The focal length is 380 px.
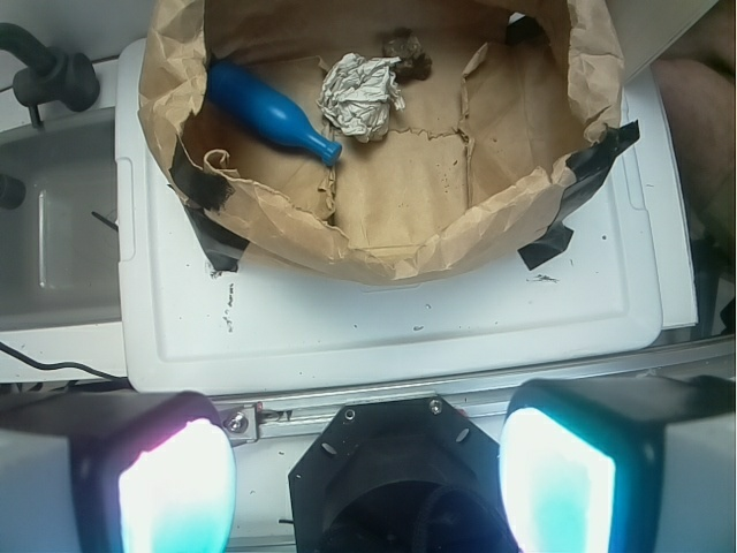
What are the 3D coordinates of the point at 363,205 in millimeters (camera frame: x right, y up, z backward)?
(10, 56, -280)

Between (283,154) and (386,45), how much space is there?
117mm

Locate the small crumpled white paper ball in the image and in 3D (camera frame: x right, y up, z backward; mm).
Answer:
(359, 97), at (7, 131, -267)

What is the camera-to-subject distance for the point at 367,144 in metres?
0.28

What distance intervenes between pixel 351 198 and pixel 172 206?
5.51 inches

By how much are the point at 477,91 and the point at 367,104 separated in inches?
3.30

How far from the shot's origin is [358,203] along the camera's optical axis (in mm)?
280

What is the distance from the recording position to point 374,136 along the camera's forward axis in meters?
0.28

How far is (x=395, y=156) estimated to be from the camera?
0.930ft

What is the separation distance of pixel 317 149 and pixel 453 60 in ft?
0.42

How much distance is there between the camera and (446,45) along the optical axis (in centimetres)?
28.5

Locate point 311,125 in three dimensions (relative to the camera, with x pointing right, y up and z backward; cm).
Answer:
(-2.8, 11.4, -27.3)

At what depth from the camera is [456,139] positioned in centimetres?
28.3

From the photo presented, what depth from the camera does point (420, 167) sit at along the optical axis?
28.2cm

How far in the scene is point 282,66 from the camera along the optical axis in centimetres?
28.6

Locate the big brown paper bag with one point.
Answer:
(380, 247)
